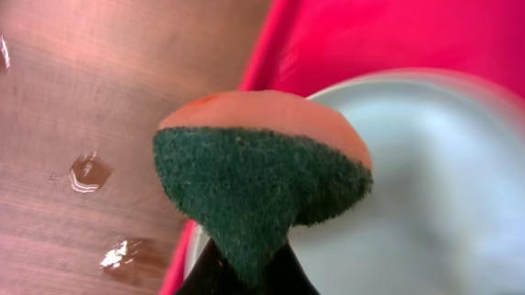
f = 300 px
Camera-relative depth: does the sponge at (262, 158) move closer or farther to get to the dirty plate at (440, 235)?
farther
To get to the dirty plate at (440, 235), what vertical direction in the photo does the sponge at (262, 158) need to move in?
down
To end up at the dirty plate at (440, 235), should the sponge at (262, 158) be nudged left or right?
right
